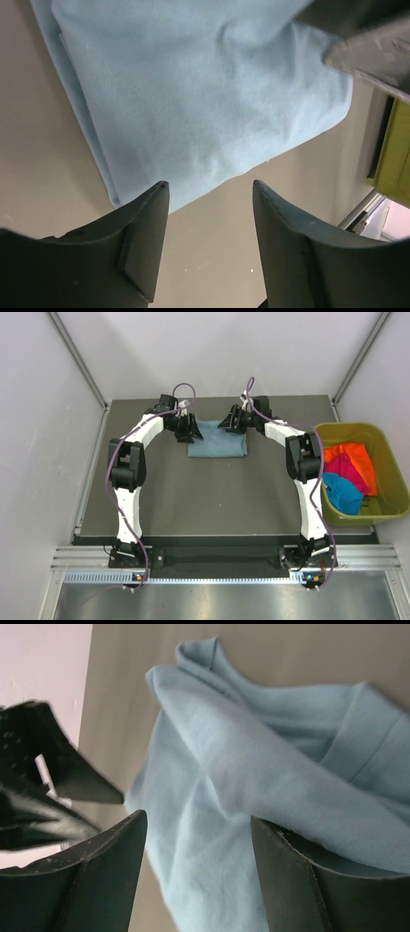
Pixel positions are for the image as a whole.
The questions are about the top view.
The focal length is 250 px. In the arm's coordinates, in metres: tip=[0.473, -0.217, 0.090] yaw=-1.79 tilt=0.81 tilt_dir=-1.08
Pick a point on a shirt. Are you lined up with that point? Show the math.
Shirt: pixel (191, 83)
Spot straight below the gripper: (182, 169)
Offset right in the image ≈ 0.012 m
Offset up in the image ≈ 0.056 m
Image right, in the arm's axes = (cos(yaw), sin(yaw)) = (cos(-1.79), sin(-1.79)) = (-0.217, -0.976)
Image up, in the arm's axes = (-sin(yaw), cos(yaw)) = (0.976, -0.217)
Move = offset right × image right + offset up × image up = 0.012 × (-0.217, -0.976) + 0.056 × (0.976, -0.217) = (0.052, -0.024) m
Goal = tip + move = (0.473, -0.217) + (0.052, -0.024) = (0.525, -0.241) m
Length of the move = √(0.052² + (-0.024)²) = 0.057 m
Lined up (within 0.02 m)? 0.057 ≥ 0.02, so no
